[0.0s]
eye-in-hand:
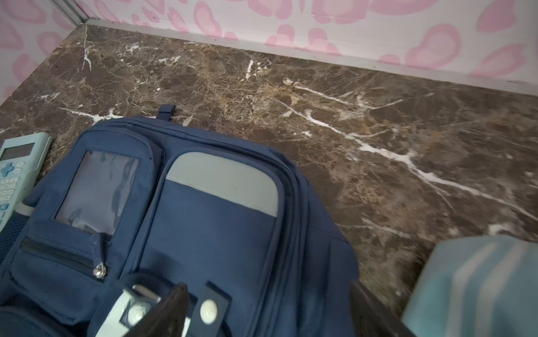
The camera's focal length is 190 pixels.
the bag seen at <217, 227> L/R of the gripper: left
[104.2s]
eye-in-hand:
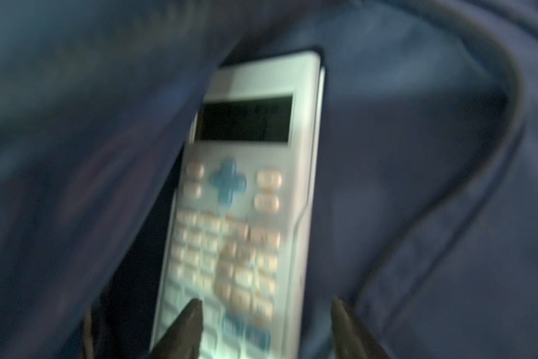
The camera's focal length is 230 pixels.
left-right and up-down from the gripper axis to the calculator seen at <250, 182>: left 0.5cm, up 3.0cm
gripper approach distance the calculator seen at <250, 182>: 2.9cm
